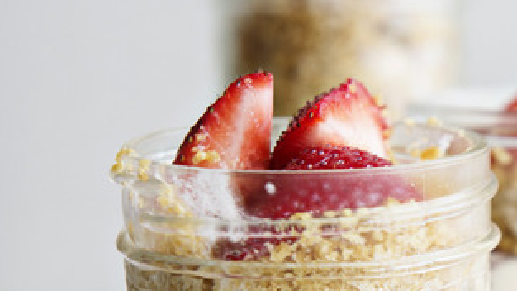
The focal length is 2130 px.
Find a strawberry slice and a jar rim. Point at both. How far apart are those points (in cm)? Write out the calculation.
Strawberry slice: at (314, 195), depth ≈ 37.4 cm
Jar rim: at (235, 217), depth ≈ 37.5 cm
Gap in the image plane ≈ 1.5 cm
Depth gap = 37.5 - 37.4 = 0.1 cm
Total distance = sqrt(gap in the image plane^2 + depth gap^2) = sqrt(1.5^2 + 0.1^2) = 1.5 cm
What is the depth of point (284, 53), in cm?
64.6
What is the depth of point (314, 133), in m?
0.387
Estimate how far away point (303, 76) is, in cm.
64.8
